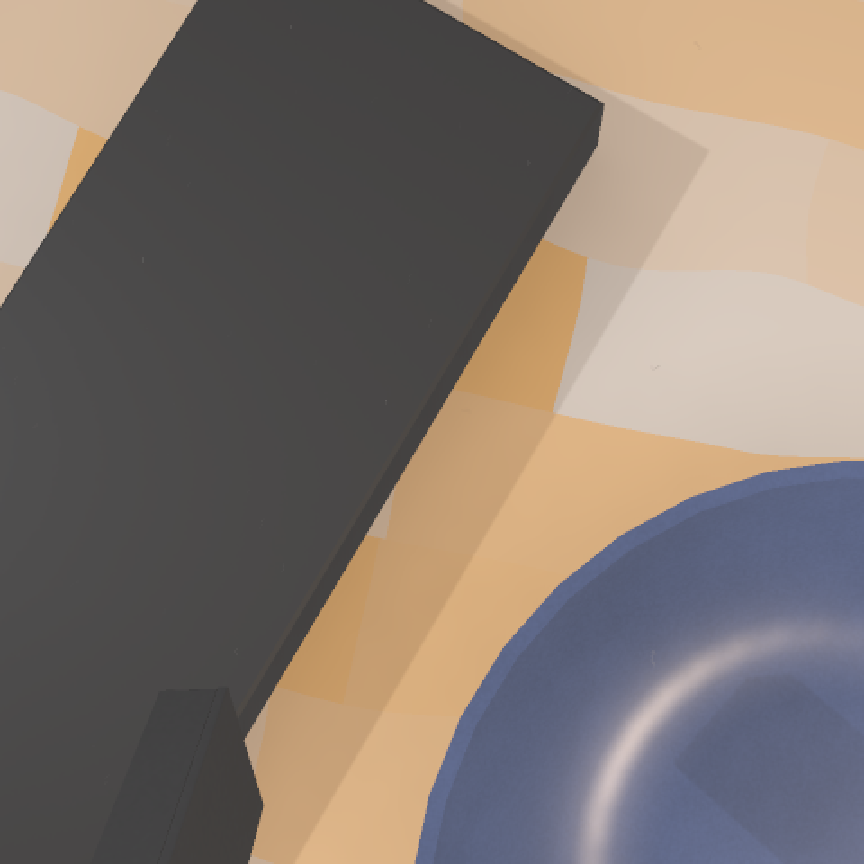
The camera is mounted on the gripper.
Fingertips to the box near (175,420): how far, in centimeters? Distance is 10.4 centimeters.
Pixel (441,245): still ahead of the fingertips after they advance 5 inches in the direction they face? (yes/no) No.
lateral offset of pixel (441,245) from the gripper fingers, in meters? Best guess: 0.029 meters to the left.
